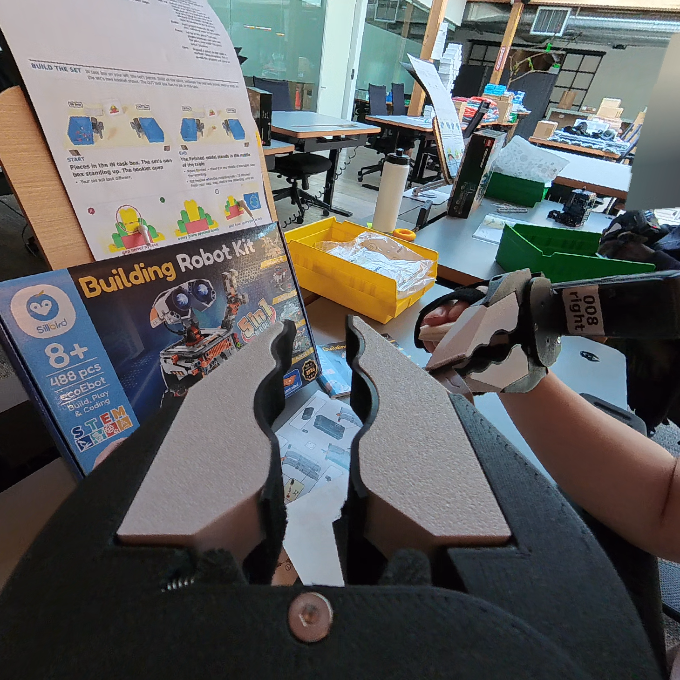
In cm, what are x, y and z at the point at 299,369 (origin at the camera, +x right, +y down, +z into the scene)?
(-5.8, 4.3, 51.6)

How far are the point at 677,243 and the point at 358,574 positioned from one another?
1.26m

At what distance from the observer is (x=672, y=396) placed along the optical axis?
1.08 meters

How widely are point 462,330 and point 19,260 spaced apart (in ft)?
9.02

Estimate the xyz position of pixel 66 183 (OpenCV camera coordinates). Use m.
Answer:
(-0.275, -0.155, 0.370)

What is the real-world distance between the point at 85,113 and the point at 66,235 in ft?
0.41

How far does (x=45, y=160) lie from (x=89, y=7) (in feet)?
0.56

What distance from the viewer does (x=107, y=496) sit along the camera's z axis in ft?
0.22

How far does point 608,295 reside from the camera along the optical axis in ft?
0.94

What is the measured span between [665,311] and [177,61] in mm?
553

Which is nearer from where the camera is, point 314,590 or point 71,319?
point 314,590

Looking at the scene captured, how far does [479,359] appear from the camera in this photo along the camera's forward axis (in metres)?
0.27

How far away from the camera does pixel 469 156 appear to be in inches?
51.61

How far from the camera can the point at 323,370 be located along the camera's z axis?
0.60 metres

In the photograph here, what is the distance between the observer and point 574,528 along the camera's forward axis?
0.214 ft

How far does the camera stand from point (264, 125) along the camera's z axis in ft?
7.28

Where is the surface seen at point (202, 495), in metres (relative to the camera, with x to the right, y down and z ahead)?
(-0.026, 0.030, 0.068)

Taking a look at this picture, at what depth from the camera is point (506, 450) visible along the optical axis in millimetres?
80

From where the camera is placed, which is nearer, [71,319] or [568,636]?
[568,636]

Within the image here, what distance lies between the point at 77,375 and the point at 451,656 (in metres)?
0.37
